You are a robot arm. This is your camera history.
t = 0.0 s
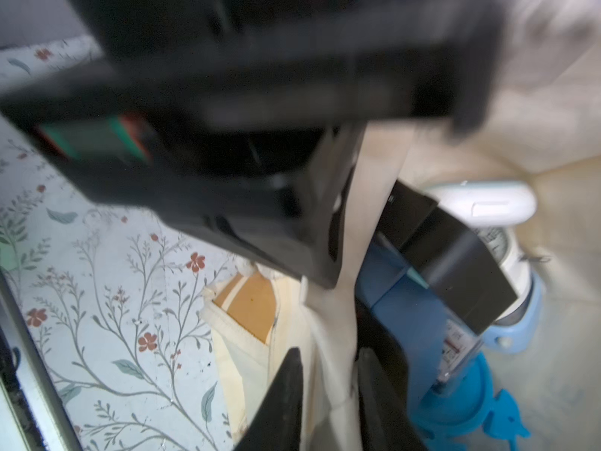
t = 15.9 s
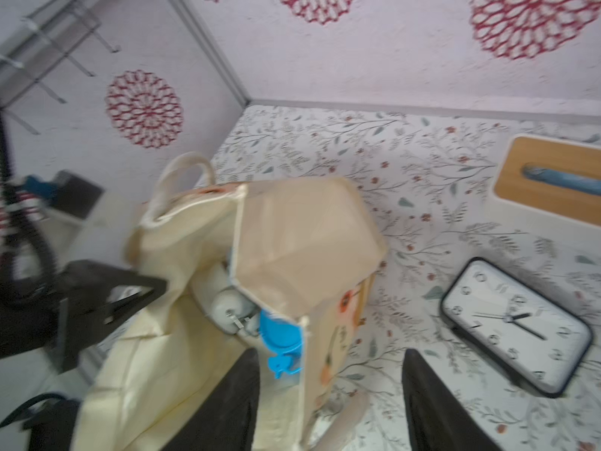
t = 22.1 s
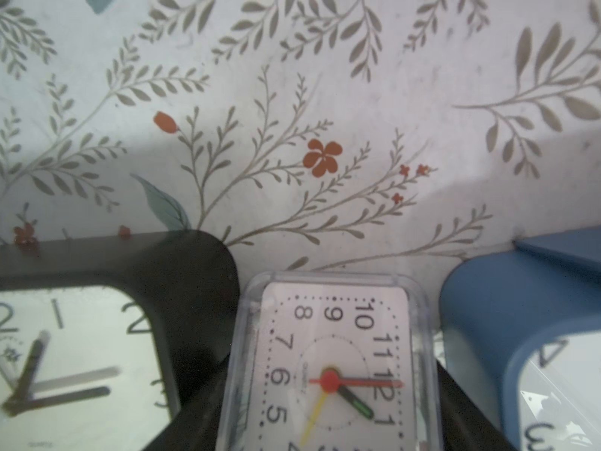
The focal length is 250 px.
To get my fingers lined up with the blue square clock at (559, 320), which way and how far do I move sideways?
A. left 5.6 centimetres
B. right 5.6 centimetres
B
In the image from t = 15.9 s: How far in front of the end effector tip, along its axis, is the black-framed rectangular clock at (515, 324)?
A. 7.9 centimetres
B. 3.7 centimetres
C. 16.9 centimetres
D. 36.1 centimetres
C
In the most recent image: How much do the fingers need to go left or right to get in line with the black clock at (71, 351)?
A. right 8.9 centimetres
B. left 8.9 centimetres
B
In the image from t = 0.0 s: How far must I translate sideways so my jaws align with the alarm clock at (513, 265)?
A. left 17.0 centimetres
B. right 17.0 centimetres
B
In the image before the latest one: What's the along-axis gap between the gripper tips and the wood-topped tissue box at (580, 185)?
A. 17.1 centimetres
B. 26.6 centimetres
B
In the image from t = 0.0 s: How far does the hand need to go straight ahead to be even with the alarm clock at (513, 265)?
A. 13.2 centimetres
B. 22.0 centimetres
A
